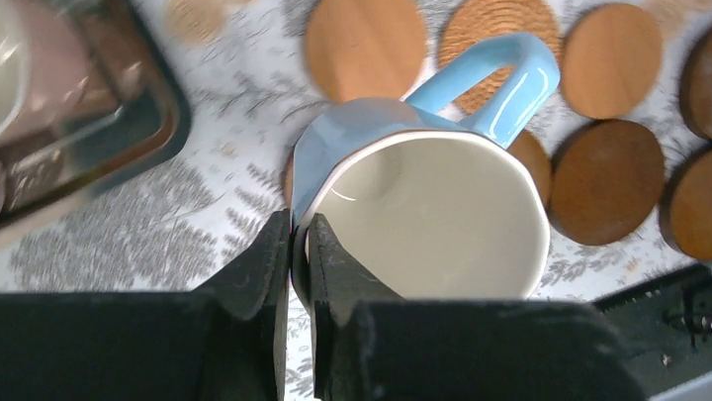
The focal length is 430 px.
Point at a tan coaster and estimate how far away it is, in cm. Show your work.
Location: (366, 30)
Edge pixels: (305, 42), (425, 35)
Size in the image = √((425 − 305)² + (42 − 35)²) = 120 px
Real size ≈ 8.8 cm
Depth = focal length × real size / size in the image = 430 × 8.8 / 120 = 31.5 cm
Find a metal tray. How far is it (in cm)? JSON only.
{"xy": [121, 134], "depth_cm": 29.1}
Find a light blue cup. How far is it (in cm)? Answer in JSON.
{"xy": [415, 183], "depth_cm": 18.5}
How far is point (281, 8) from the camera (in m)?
0.292
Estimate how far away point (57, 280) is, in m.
0.309
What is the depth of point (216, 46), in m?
0.291
